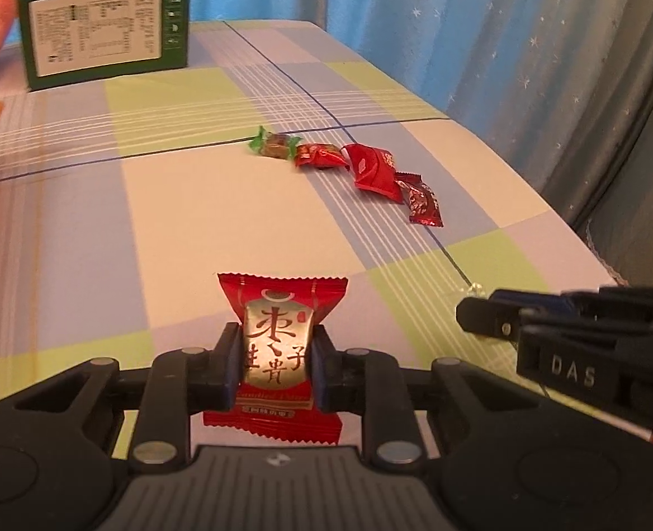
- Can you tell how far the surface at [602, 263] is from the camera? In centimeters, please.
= 106.2
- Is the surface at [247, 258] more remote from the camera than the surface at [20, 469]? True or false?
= true
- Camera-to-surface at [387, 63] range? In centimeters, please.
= 85.5
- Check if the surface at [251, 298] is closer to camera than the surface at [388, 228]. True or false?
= true
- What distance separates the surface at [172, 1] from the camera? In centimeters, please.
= 38.7
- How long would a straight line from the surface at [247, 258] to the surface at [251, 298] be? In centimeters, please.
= 12.8
